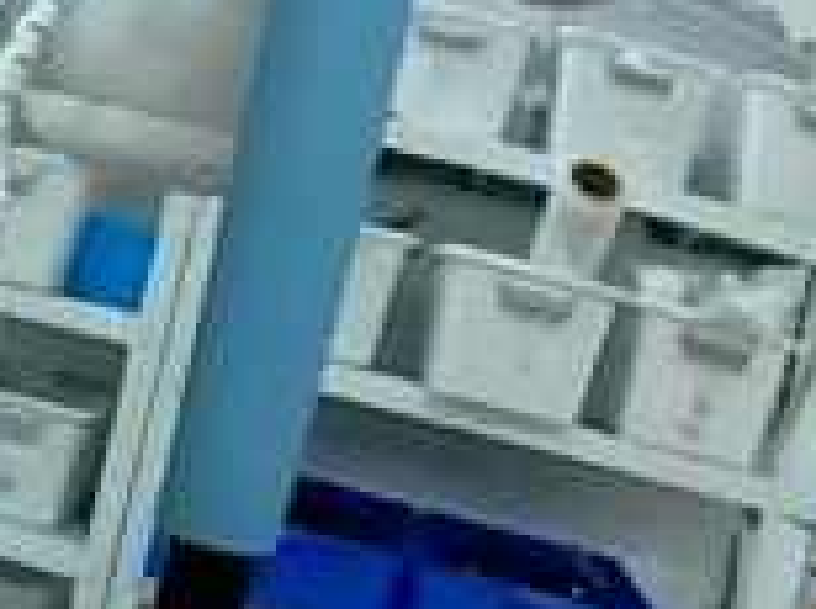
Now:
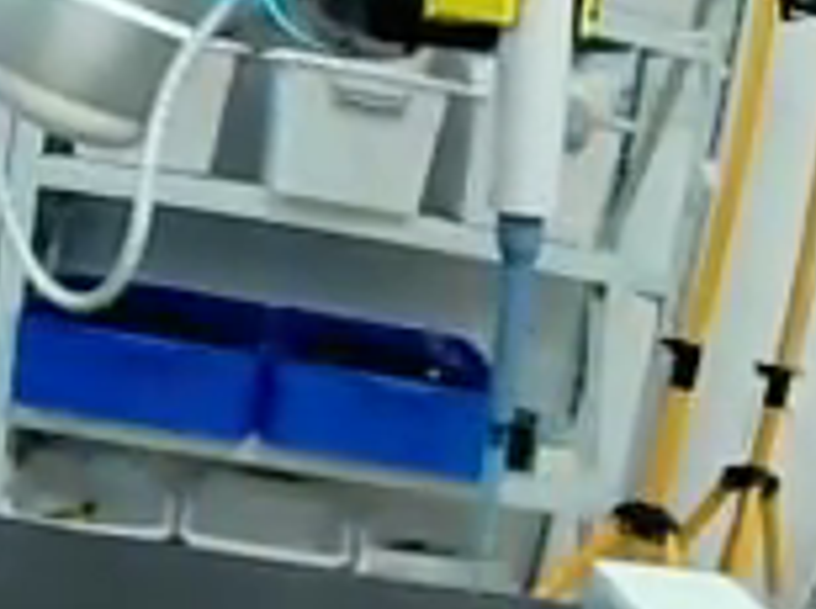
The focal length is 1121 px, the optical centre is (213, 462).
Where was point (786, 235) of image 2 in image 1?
out of view
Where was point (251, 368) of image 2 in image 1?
[392, 569]
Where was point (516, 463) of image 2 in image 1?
out of view
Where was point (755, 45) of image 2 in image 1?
out of view
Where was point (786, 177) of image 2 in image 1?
out of view
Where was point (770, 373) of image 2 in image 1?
out of view
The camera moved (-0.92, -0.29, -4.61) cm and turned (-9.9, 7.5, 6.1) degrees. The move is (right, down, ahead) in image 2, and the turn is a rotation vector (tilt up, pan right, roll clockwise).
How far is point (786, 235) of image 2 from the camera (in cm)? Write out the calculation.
In image 1: out of view, so can't triangulate
Estimated depth ≈ 223.0 cm
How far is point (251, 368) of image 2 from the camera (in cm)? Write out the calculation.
In image 1: (392, 569)
Lens distortion: small
Without the rotation = (392, 569) rotated by (9.9, -7.5, -6.1) degrees = (244, 363)
Disparity in x = 244 − 251 = -7 px, too small to triangulate
Estimated depth ≈ 183.6 cm
